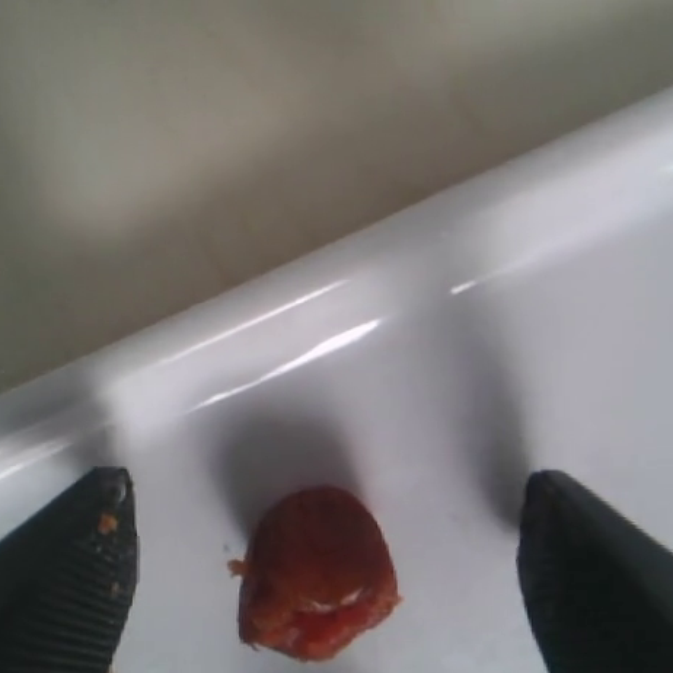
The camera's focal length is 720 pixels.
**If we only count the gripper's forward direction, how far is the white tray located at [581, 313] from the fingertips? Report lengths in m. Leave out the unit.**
0.018

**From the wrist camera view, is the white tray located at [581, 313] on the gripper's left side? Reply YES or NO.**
NO

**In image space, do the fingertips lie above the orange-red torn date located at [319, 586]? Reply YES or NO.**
YES

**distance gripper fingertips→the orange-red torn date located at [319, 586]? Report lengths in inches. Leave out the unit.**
0.5

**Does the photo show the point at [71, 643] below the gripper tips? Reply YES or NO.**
YES

